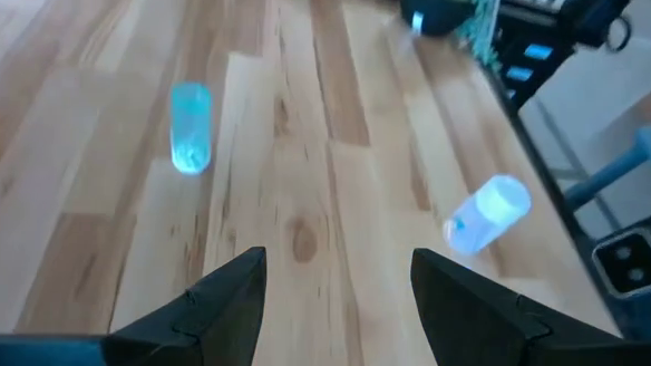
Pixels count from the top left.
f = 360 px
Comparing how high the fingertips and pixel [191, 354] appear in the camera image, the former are higher.
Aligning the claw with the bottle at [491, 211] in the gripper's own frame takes 11 centimetres to the right and 3 centimetres down.
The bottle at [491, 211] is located 17 centimetres from the end effector's fingertips.
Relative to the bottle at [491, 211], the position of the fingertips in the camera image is lower.
